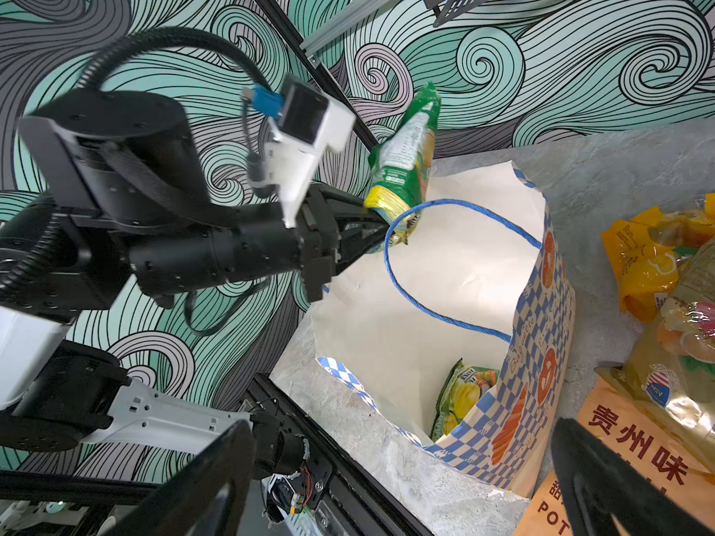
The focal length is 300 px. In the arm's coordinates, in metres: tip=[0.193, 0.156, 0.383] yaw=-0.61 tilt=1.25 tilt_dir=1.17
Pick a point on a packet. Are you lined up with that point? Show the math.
Packet: at (404, 148)
Going straight down, the gripper lands at: (578, 513)
Error right in the image ≈ -0.013 m
Error up in the image ≈ 0.229 m
Image right, in the arm's axes = (cos(yaw), sin(yaw)) = (cos(-0.61), sin(-0.61)) = (0.820, -0.573)
Image up, in the arm's axes = (-sin(yaw), cos(yaw)) = (0.573, 0.820)
Move = error right · image right + error up · image up = -0.013 · (0.820, -0.573) + 0.229 · (0.573, 0.820) = (0.121, 0.195) m
Target = tip + move = (0.193, 0.156) + (0.121, 0.195) = (0.314, 0.351) m
Length of the move = √(0.121² + 0.195²) = 0.229 m
Lined up (within 0.02 m)? 0.229 ≥ 0.02, so no
